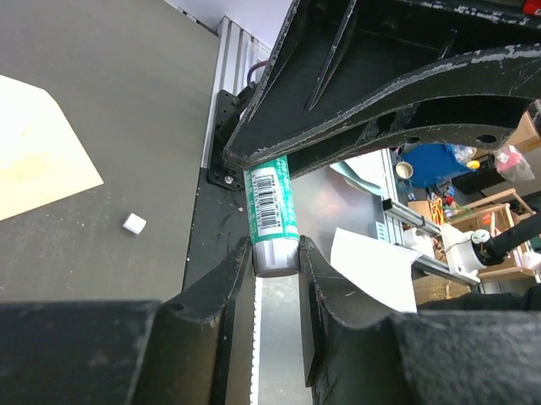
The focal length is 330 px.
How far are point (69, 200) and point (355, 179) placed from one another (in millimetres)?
591

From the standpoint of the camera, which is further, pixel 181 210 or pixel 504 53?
pixel 181 210

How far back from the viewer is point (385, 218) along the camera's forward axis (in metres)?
0.840

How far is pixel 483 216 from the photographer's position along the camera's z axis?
279.0cm

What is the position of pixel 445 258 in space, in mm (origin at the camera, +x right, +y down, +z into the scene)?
(492, 160, 944)

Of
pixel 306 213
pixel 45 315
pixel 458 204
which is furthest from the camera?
pixel 458 204

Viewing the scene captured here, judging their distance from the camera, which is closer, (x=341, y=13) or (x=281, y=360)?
(x=341, y=13)

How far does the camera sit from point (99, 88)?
0.456 meters

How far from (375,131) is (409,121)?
16mm

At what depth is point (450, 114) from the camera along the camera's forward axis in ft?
0.464

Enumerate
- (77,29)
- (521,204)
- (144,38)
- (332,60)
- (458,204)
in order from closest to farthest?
(332,60), (77,29), (144,38), (521,204), (458,204)

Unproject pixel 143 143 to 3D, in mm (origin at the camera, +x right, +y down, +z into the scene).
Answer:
(-188, -85, 470)

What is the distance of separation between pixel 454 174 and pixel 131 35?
2963mm

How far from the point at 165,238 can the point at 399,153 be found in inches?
117.17

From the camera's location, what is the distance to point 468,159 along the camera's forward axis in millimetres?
2708

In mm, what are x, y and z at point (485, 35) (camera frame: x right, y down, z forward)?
(74, -59, 114)

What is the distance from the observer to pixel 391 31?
131 millimetres

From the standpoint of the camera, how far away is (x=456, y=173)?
2853mm

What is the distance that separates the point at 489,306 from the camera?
2.789ft

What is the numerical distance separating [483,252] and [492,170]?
11.126ft

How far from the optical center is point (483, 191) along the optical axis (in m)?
4.075

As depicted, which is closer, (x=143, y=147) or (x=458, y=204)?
(x=143, y=147)

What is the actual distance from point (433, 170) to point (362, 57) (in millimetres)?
3074
